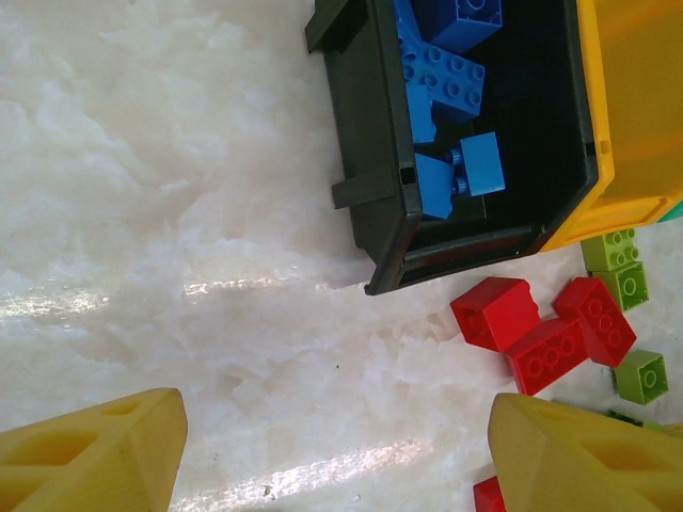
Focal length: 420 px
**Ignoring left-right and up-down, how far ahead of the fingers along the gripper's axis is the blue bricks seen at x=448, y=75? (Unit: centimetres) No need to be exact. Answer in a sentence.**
Counting only the direction the gripper points, the blue bricks seen at x=448, y=75 are ahead of the jaw tips by 20 cm.

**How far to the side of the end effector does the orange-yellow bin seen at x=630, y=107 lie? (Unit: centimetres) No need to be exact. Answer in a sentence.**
The lateral offset of the orange-yellow bin seen at x=630, y=107 from the gripper fingertips is 21 cm right.

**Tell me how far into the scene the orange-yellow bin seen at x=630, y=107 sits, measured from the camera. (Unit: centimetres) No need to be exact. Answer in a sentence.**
Along the camera's viewing axis, the orange-yellow bin seen at x=630, y=107 is 30 cm out.

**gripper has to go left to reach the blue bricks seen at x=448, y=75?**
No

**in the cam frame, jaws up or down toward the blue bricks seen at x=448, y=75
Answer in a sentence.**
The gripper, to aim squarely at the blue bricks seen at x=448, y=75, must move in the image up.

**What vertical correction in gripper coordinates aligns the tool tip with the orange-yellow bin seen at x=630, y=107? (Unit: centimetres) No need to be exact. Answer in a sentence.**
In the gripper frame, the vertical correction needed to align with the orange-yellow bin seen at x=630, y=107 is 4 cm up.

